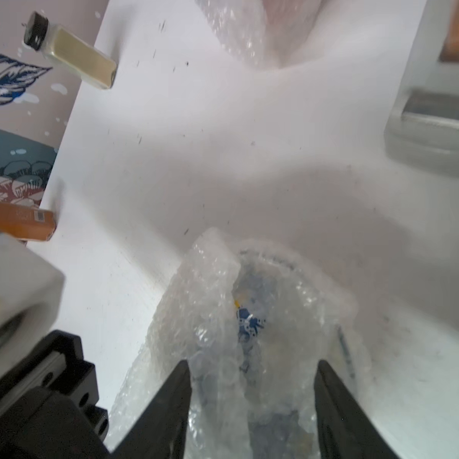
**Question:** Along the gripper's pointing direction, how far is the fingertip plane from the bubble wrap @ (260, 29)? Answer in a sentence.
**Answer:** The forward distance from the fingertips along the approach axis to the bubble wrap @ (260, 29) is 0.127 metres.

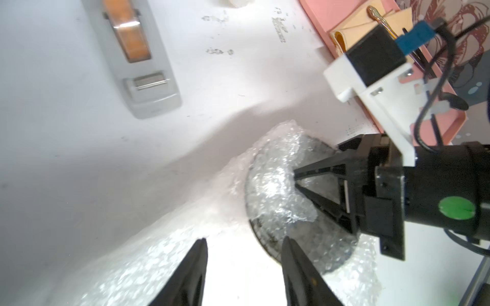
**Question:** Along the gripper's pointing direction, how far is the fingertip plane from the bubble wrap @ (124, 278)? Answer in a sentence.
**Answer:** The forward distance from the fingertips along the approach axis to the bubble wrap @ (124, 278) is 0.023 metres.

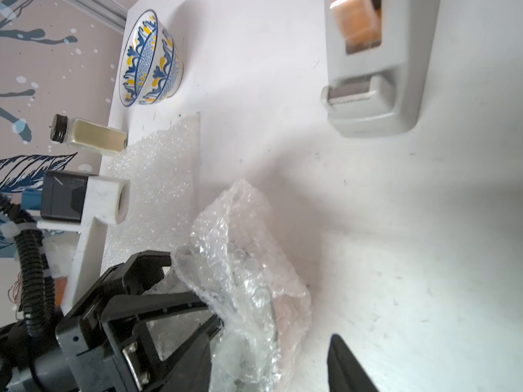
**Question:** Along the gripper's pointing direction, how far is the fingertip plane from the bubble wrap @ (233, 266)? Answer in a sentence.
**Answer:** The forward distance from the fingertips along the approach axis to the bubble wrap @ (233, 266) is 0.054 metres.

